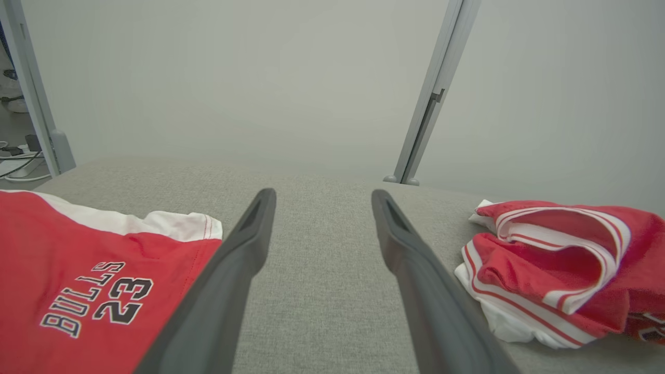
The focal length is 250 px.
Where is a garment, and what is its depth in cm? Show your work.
Pixel: (561, 265)
Edge pixels: (560, 204), (560, 347)
Size in pixels = 347 - 204 = 143 px
True size ~ 11.8 cm
Depth = focal length * true size / size in pixels = 250 * 11.8 / 143 = 20.6 cm
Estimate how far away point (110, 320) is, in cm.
17.0
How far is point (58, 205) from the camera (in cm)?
25.0
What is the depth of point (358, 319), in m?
0.208
